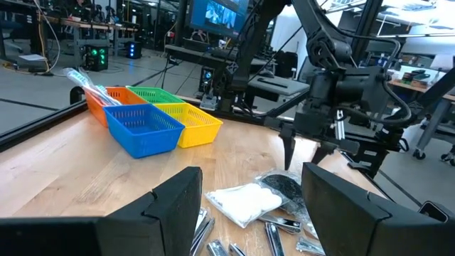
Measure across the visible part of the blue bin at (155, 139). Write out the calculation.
Actual size ≈ 15.6 cm
Opposite edges: (110, 133), (183, 128)
Size in the image = √((183 − 110)² + (133 − 128)²) = 73 px
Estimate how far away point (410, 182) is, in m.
2.767
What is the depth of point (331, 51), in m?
0.422
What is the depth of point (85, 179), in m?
0.356
